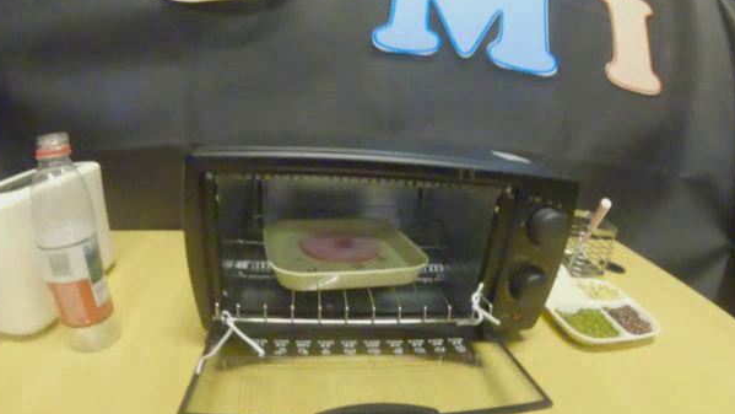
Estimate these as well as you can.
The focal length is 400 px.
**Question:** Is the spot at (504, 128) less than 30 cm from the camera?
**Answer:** No

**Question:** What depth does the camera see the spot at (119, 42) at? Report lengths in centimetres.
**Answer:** 52.5 cm

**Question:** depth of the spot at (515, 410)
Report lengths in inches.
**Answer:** 9.4 in

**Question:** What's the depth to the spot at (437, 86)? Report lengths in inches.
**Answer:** 25.6 in

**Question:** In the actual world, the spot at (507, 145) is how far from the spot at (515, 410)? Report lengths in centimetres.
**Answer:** 55.8 cm

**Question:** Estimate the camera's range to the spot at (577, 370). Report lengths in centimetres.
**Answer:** 33.3 cm

